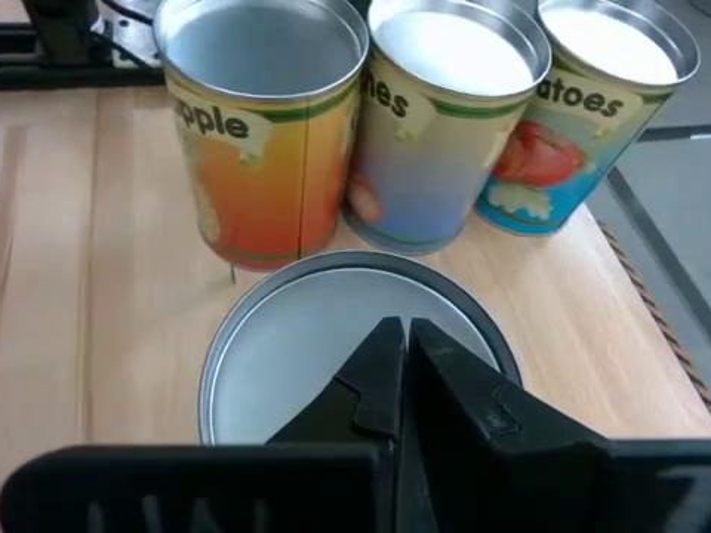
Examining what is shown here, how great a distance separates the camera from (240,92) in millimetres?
139

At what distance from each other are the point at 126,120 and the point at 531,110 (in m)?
0.38

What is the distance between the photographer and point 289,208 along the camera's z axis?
0.610 feet

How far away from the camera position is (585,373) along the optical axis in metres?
0.22

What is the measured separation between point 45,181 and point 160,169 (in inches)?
3.52

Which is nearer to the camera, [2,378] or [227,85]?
[227,85]

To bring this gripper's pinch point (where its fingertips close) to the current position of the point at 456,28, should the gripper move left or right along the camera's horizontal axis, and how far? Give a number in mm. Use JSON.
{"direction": "right", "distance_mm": 23}

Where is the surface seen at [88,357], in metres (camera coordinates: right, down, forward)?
(-0.181, 0.062, 0.332)

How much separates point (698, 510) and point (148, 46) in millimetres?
531

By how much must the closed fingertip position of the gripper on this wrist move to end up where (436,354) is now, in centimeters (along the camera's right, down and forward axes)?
(0.1, -0.3, -2.3)

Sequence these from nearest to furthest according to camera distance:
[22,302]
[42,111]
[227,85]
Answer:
[227,85] < [22,302] < [42,111]

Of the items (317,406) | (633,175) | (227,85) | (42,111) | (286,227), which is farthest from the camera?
(633,175)

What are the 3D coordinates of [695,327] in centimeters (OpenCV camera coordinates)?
(98.2, 17.7, 136.3)

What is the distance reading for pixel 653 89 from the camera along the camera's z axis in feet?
0.57

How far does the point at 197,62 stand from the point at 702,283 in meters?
1.72

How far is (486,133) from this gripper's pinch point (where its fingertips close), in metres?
0.10

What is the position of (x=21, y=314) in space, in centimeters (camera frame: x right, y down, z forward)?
(-23.3, 3.4, 34.1)

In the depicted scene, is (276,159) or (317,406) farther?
(276,159)

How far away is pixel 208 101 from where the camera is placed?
0.470 ft

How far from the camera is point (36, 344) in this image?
13.09 inches

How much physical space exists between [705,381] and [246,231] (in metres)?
1.50

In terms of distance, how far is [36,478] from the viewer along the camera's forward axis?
35 millimetres

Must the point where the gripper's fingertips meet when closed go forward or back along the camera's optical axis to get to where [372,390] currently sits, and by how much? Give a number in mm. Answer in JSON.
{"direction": "back", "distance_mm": 36}

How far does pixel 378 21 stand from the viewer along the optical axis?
0.16 meters

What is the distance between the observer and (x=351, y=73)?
0.495ft

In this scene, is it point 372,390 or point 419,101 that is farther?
point 419,101

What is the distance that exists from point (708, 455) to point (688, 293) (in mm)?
1699
